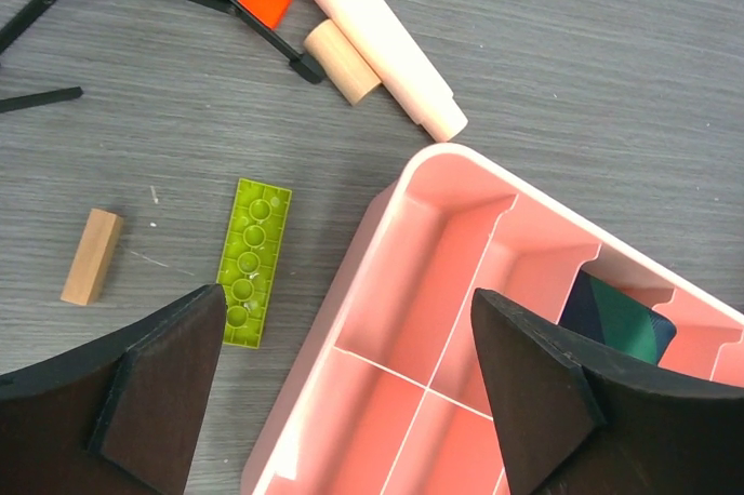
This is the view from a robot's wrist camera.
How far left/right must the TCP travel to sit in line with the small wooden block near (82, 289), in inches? 5.4 in left
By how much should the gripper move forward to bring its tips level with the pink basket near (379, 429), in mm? roughly 7 mm
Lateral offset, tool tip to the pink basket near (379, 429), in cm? 1.7 cm right
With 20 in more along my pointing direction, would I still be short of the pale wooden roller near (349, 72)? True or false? false
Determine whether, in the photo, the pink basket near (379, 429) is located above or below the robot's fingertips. below
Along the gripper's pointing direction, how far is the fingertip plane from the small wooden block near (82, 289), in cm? roughly 5.2 cm
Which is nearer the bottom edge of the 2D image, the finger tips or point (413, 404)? point (413, 404)
